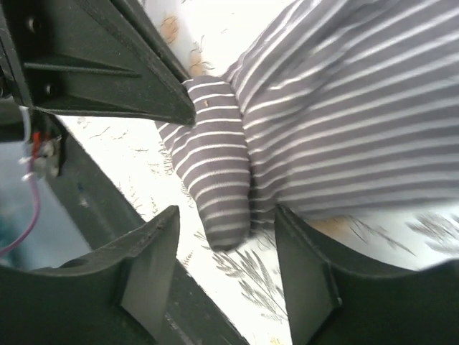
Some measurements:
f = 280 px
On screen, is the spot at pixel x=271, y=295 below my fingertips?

yes

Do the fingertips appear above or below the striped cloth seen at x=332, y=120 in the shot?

below

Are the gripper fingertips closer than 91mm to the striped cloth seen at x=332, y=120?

yes

